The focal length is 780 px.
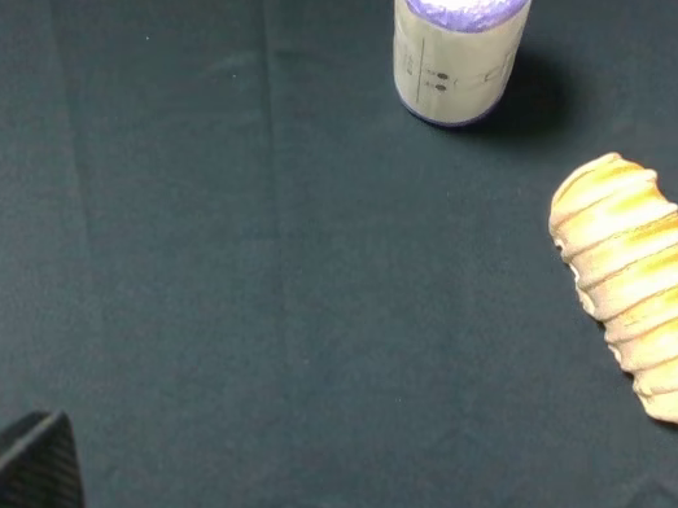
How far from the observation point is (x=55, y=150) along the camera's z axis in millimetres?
454

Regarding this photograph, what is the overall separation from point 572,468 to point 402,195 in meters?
0.171

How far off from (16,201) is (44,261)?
3.9 cm

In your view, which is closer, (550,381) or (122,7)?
(550,381)

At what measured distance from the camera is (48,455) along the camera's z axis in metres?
0.111

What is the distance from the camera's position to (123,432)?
41.3 centimetres

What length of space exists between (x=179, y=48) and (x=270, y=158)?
88 mm

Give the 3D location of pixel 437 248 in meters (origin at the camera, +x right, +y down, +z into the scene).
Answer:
(0.054, -0.003, 0.431)

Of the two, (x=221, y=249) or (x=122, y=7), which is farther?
(x=122, y=7)

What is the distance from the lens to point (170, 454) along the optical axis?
0.409m

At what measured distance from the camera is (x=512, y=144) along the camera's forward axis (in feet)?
1.462

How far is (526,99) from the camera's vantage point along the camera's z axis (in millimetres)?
453

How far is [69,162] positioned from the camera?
0.452m

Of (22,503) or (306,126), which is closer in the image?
(22,503)

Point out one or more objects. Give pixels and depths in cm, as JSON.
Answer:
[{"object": "loaf", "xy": [652, 290], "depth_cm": 37.9}]

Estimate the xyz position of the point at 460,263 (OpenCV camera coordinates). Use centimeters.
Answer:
(6.7, 0.5, 42.9)

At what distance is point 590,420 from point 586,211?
0.109m

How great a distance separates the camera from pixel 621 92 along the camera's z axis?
45.2 cm
